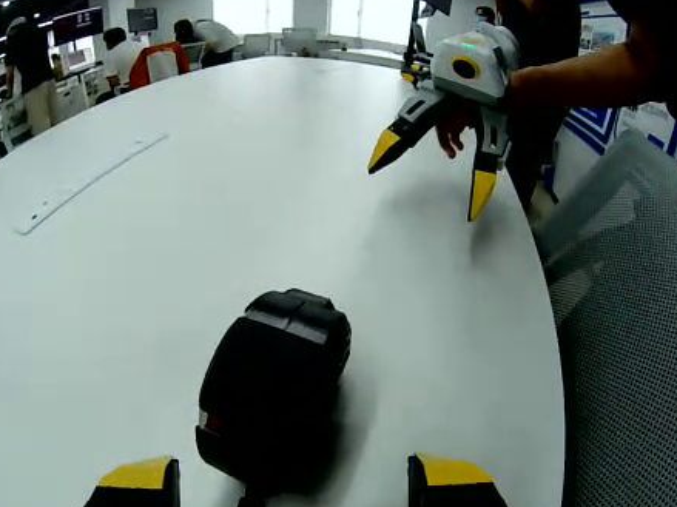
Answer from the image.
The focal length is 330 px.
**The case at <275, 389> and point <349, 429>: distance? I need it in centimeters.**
8.8

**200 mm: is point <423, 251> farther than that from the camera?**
yes

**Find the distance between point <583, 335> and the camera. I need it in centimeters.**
24.4

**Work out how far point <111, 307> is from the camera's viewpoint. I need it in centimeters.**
21.2

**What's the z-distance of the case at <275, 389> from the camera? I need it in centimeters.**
10.2

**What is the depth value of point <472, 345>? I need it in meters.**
0.217

